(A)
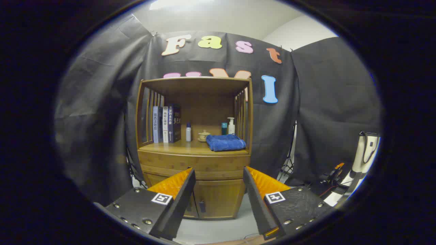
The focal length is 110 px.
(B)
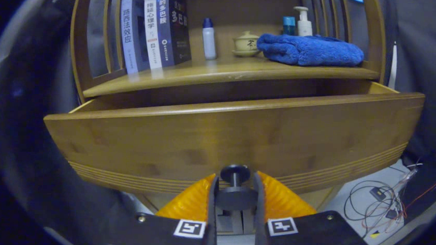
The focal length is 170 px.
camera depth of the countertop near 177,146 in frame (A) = 55.3 cm
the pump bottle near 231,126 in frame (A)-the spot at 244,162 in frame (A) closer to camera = The spot at 244,162 in frame (A)
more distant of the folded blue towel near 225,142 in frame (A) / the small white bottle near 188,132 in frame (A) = The small white bottle
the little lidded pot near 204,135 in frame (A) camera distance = 69.0 cm
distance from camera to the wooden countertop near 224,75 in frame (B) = 21.1 cm
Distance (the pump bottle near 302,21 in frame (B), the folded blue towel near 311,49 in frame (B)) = 27.9 cm
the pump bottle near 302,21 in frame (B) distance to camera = 35.8 cm
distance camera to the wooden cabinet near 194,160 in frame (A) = 45.1 cm
